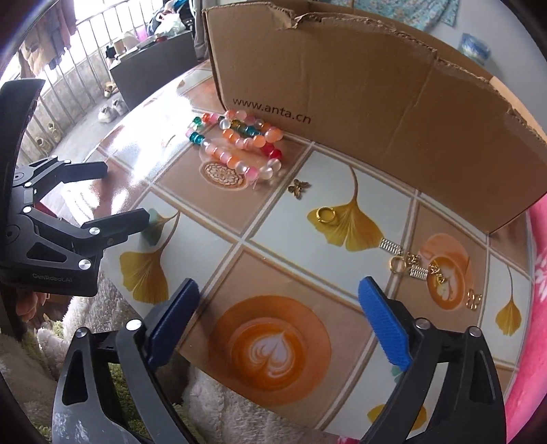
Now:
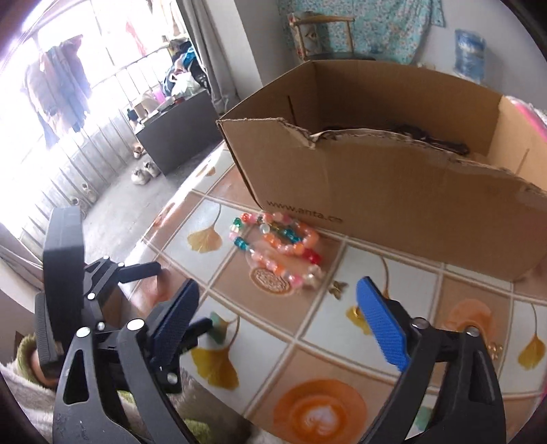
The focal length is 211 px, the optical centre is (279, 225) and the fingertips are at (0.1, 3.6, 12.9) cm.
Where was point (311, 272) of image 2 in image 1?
[270, 166]
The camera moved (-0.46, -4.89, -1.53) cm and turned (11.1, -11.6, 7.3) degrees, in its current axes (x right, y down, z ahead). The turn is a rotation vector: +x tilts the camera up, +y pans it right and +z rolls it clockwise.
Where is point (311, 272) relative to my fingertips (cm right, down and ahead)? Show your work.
In image 1: (270, 166)
Lens distortion: small
With the camera's turn undone = (270, 166) rotated by (-11.1, 11.6, -7.3) degrees = (308, 207)
Disparity in y = 207 - 272 = -65 px
Pixels from centre = 207 - 225 = -18 px
Depth = (focal length × move down - pixels from centre × move ahead) / disparity = (211 × (-4.89) - (-18) × (-1.53)) / (-65) = (-1031.79 - 27.54) / (-65) = -1059.33 / (-65) = 16.3 cm
Right of the camera ≈ 2.5 cm
Down from the camera ≈ 3.8 cm
From the fingertips = (right, down, depth) - fingertips = (2.5, 3.8, 16.3) - (0.1, 3.6, 12.9) = (2.4, 0.2, 3.4) cm
Would the fingertips close on that exact spot? no
